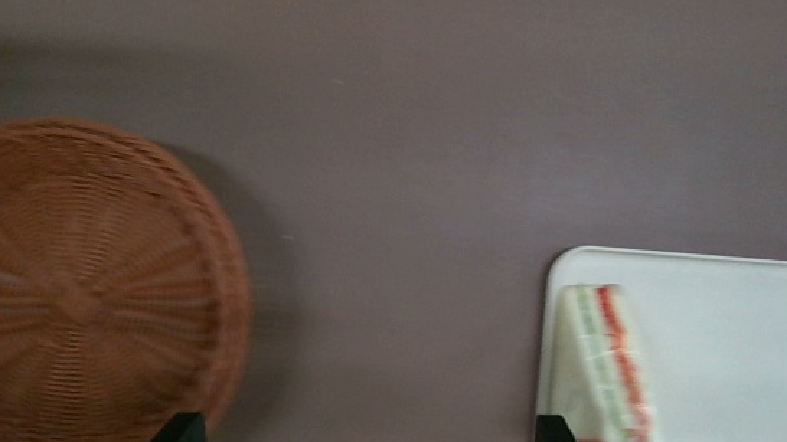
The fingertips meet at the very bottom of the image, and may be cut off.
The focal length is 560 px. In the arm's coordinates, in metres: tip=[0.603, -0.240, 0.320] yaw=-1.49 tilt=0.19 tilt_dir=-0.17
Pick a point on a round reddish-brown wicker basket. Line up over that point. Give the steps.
Round reddish-brown wicker basket: pixel (103, 307)
Going straight down, the gripper lands at: (382, 310)
Offset right in the image ~ -0.230 m
Offset up in the image ~ 0.007 m
Image right, in the arm's axes = (cos(yaw), sin(yaw)) = (cos(-1.49), sin(-1.49)) = (0.081, -0.997)
Image up, in the arm's axes = (-sin(yaw), cos(yaw)) = (0.997, 0.081)
Move = offset right * image right + offset up * image up = -0.230 * (0.081, -0.997) + 0.007 * (0.997, 0.081) = (-0.012, 0.230) m
New position = tip + move = (0.603, -0.240) + (-0.012, 0.230) = (0.591, -0.010) m
Distance to move = sqrt((-0.012)**2 + 0.230**2) = 0.230 m
Lined up to begin with (within 0.02 m)? 0.230 >= 0.02, so no
